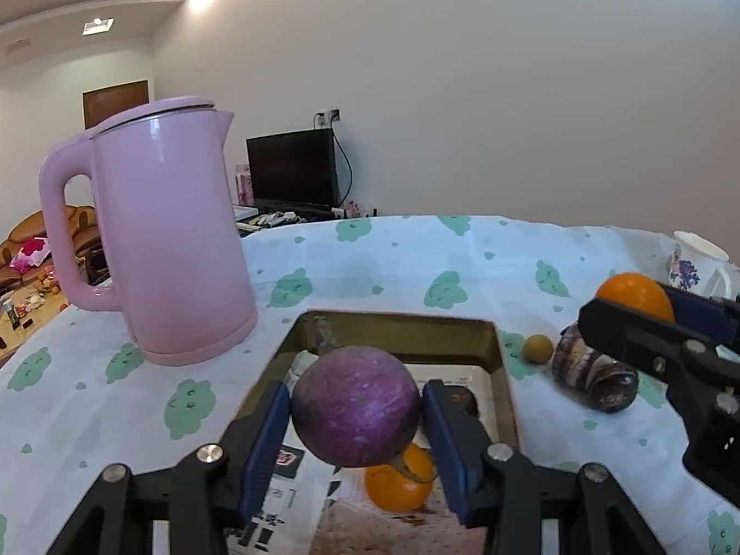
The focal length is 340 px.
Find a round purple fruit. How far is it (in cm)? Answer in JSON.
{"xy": [355, 405], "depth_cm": 10.2}
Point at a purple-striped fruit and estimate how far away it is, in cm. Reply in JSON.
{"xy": [594, 372], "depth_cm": 19.8}
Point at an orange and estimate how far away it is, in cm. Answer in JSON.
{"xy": [399, 485], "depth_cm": 14.4}
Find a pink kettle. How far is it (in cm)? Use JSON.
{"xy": [167, 235], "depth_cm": 23.6}
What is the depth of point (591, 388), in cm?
19.7
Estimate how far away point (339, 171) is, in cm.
178.6
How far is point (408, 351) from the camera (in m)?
0.264
